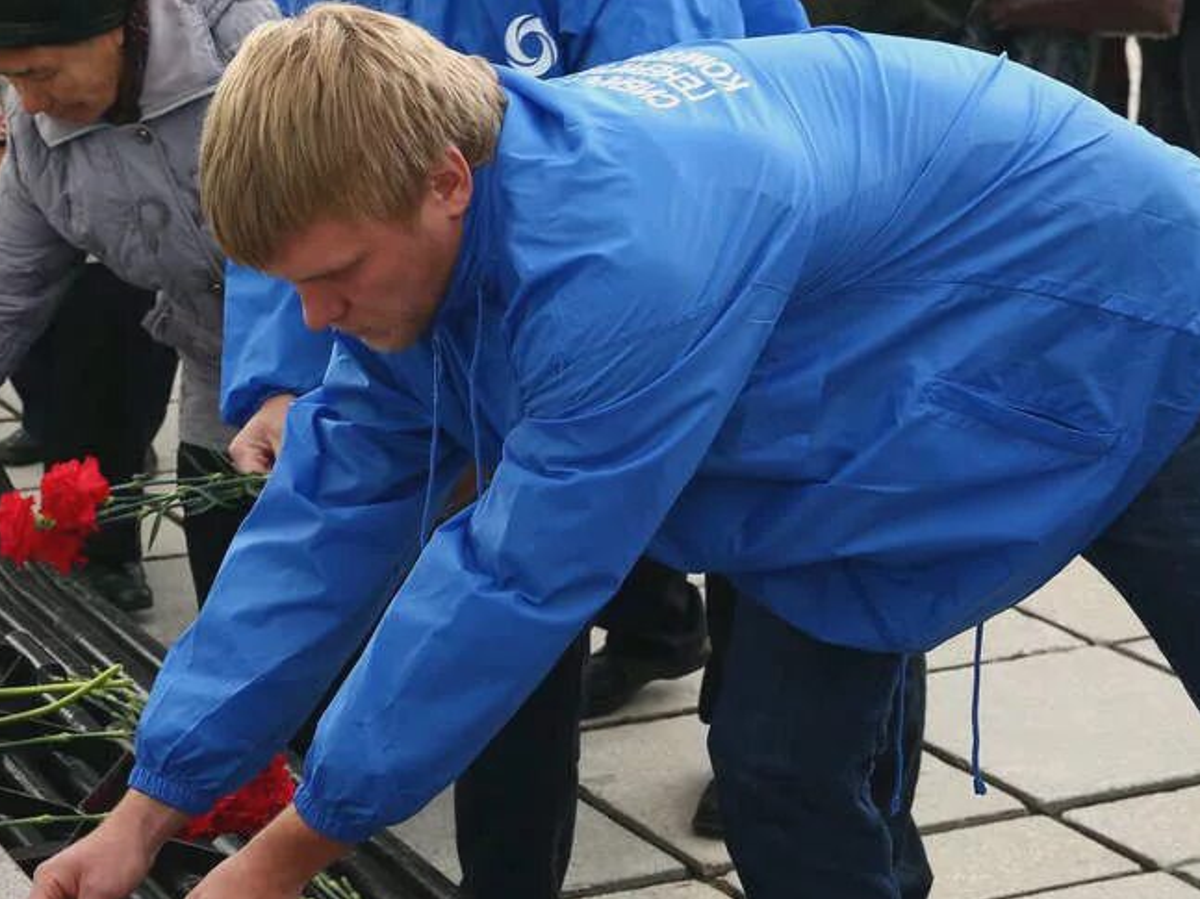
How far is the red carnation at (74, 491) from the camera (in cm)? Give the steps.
Opposite edges: (85, 457), (85, 534)
Physical span ~ 11.4 cm
Apparent span = 534 - 457 = 77 px
Focal length ~ 2490 px
Depth = focal length * physical span / apparent span = 2490 * 11.4 / 77 = 368.6 cm
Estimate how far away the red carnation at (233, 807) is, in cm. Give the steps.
Opposite edges: (181, 837), (287, 758)
Physical span ~ 15.9 cm
Apparent span = sqrt((287 - 181)**2 + (837 - 758)**2) = 132 px
Depth = focal length * physical span / apparent span = 2490 * 15.9 / 132 = 299.9 cm
